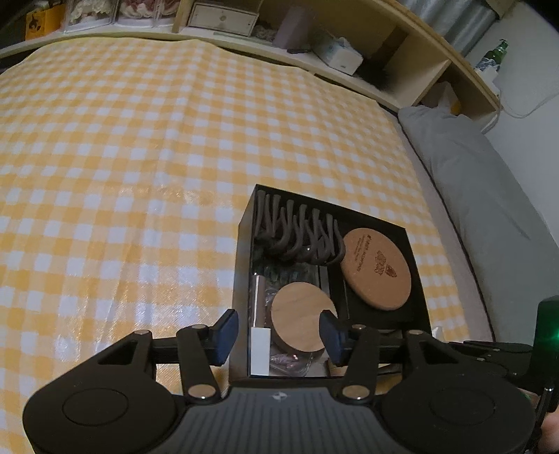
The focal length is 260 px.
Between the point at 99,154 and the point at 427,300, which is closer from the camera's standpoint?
the point at 99,154

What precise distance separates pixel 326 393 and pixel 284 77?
588 millimetres

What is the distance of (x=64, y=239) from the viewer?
0.194 meters

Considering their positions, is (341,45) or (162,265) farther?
(341,45)

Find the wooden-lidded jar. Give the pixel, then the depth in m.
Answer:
(302, 316), 0.228 m

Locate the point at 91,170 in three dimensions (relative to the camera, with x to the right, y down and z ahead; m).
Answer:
(-0.221, -0.099, 0.235)

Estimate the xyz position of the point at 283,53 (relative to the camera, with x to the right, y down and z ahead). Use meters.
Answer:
(0.007, -0.501, 0.507)

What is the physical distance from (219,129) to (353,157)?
0.239 meters

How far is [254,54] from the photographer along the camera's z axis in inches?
19.49

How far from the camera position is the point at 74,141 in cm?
23.4

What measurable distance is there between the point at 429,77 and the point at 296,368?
2.715ft

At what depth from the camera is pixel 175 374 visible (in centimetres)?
19.0

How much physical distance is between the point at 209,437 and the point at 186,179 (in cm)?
29.0

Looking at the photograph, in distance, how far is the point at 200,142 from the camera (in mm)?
319

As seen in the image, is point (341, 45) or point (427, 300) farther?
point (341, 45)

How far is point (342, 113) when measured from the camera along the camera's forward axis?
1.643 ft

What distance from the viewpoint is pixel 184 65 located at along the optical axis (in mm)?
363

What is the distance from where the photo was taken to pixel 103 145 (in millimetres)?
253
